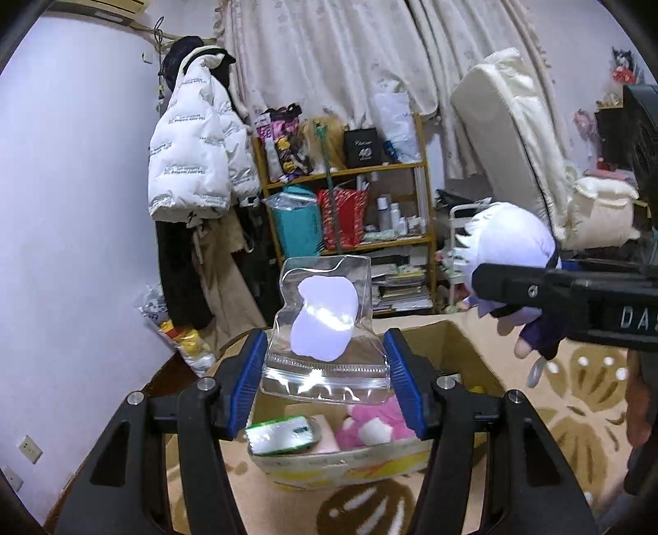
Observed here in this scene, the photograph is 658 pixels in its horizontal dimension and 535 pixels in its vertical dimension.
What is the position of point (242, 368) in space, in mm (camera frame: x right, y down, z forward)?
(-31, 37, 85)

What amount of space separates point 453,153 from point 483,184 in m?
0.238

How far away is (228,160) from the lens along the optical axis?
80.6 centimetres

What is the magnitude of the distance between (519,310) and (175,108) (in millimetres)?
1017

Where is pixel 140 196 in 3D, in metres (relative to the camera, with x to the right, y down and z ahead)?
(-0.887, -0.343, 0.940)

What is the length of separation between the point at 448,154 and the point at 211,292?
129.3cm

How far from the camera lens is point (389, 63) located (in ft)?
2.894

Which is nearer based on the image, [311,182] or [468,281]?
[468,281]

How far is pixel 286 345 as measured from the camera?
0.357ft

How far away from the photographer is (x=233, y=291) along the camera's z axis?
1054 millimetres

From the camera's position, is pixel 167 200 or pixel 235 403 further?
pixel 167 200

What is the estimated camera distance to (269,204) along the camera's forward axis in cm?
97.8

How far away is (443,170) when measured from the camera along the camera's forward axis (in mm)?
1171

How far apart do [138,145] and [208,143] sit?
616mm

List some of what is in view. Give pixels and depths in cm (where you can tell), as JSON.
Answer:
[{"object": "green-edged packet", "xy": [284, 438], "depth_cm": 16.8}, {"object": "pink plush", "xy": [370, 428], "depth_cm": 22.3}, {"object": "clear zip pouch", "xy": [325, 325]}, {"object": "patterned rug", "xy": [576, 371]}, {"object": "open cardboard box", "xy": [465, 350], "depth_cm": 25.9}]

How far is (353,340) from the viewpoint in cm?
10.9

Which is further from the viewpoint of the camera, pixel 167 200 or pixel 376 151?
pixel 376 151

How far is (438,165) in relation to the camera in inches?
45.95
